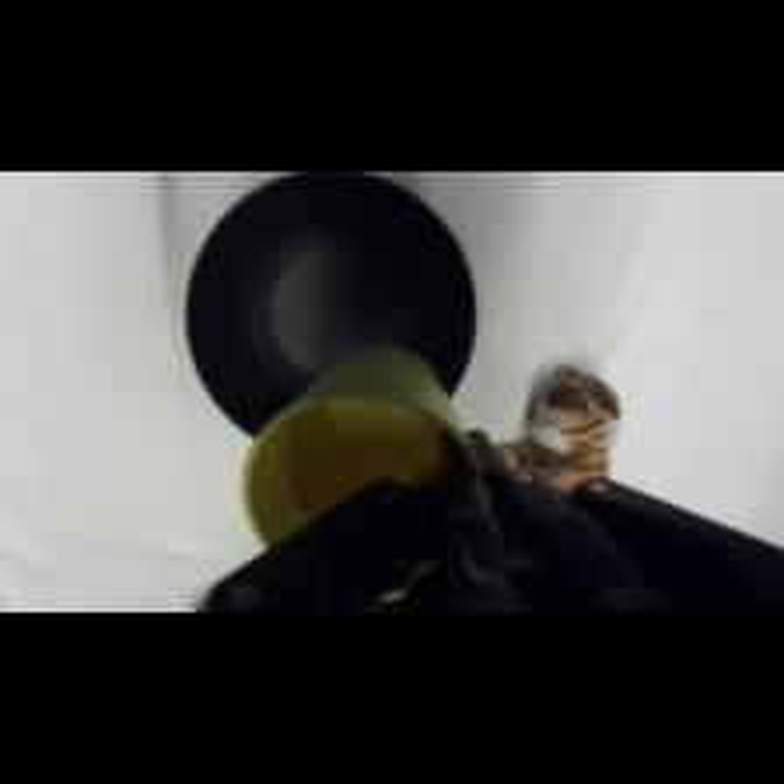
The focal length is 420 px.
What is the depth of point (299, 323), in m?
0.311
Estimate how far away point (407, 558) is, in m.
0.113
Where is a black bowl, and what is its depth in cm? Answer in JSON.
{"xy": [323, 299], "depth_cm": 30.9}
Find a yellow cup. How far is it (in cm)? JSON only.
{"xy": [351, 453], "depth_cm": 20.2}
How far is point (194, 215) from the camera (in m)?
0.286
